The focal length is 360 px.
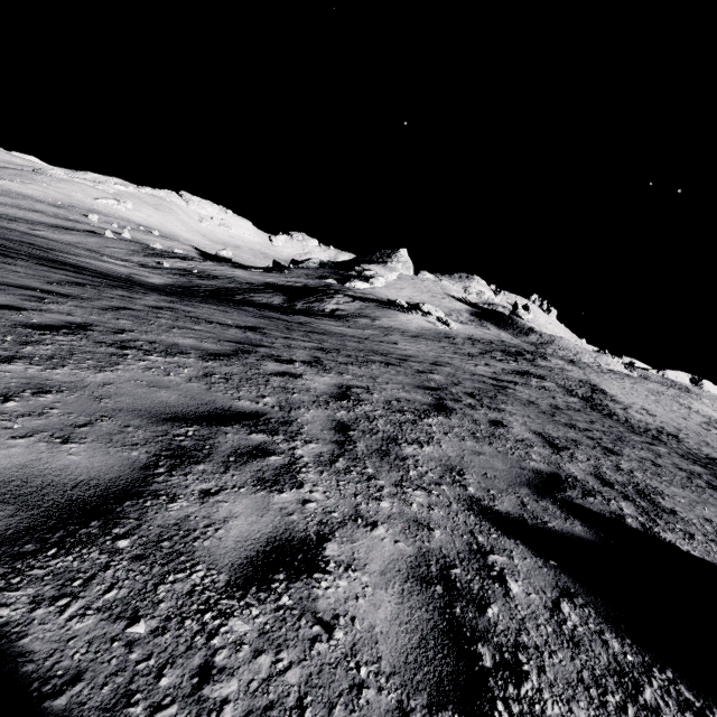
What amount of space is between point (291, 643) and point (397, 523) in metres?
1.30

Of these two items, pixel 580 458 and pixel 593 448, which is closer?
pixel 580 458

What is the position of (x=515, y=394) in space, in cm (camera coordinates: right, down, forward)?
(557, 129, 1268)

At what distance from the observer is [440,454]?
450 centimetres

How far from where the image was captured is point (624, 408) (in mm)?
18531

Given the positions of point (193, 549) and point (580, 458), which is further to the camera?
point (580, 458)

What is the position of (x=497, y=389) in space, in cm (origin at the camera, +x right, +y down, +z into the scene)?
(495, 109, 1273)

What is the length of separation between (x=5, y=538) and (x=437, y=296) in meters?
73.7

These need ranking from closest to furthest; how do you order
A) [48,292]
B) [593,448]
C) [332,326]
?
[48,292]
[593,448]
[332,326]

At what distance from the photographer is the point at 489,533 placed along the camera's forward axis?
9.87 feet

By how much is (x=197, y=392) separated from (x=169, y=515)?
7.10 ft

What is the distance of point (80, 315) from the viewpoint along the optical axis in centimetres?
583

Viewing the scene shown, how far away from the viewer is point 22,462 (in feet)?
7.29

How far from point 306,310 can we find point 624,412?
21365 millimetres

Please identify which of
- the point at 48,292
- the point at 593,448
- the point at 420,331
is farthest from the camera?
the point at 420,331

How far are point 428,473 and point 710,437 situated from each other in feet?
75.5

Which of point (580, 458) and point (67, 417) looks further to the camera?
point (580, 458)

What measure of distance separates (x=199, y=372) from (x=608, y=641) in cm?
476

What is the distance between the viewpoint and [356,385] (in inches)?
263

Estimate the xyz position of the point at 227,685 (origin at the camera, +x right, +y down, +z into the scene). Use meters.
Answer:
(-0.51, 1.27, 1.39)

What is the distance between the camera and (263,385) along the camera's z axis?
5.07m

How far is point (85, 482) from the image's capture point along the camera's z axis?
2.22 m

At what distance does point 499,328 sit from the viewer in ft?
192
